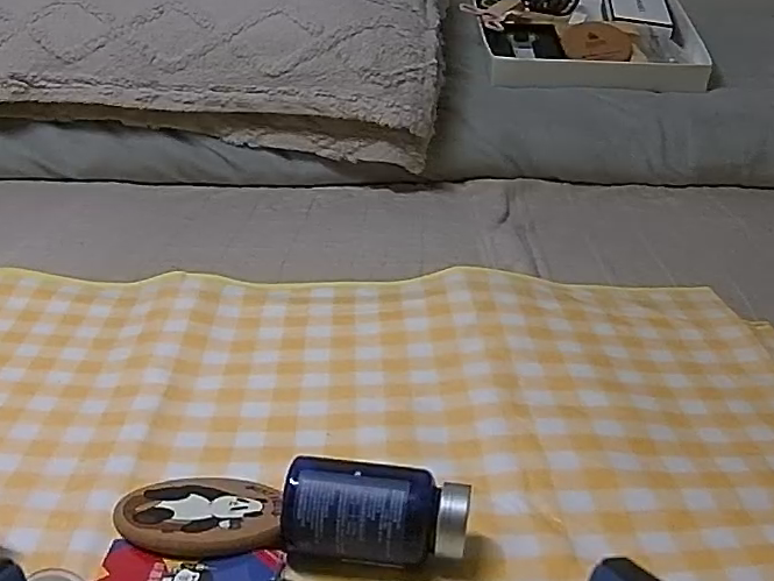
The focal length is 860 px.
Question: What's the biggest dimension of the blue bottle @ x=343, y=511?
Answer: roughly 9.0 cm

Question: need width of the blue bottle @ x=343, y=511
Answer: roughly 4.9 cm

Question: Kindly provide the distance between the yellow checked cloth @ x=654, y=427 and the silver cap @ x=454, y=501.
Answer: roughly 21.2 cm

